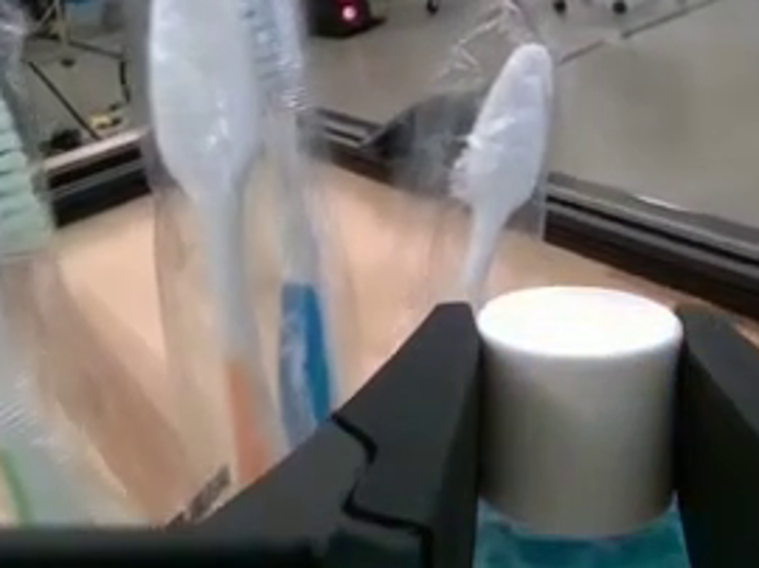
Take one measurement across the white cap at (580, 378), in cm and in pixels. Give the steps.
True size: about 2.7 cm
Edges: (580, 288), (580, 535)
Apparent size = 535 - 288 = 247 px
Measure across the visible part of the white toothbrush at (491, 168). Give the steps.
True size: about 1.4 cm
Edges: (462, 155), (534, 187)
Apparent size = sqrt((534 - 462)^2 + (187 - 155)^2) = 79 px
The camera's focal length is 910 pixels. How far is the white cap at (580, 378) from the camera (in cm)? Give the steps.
Depth = focal length * true size / apparent size = 910 * 2.7 / 247 = 9.9 cm
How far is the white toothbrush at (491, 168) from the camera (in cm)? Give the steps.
Depth = focal length * true size / apparent size = 910 * 1.4 / 79 = 16.1 cm
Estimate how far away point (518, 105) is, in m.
0.166
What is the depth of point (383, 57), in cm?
440.4
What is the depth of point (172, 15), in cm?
11.6
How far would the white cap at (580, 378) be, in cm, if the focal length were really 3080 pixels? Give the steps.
Depth = focal length * true size / apparent size = 3080 * 2.7 / 247 = 33.7 cm
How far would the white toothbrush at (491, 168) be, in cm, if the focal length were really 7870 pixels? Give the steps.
Depth = focal length * true size / apparent size = 7870 * 1.4 / 79 = 139.5 cm
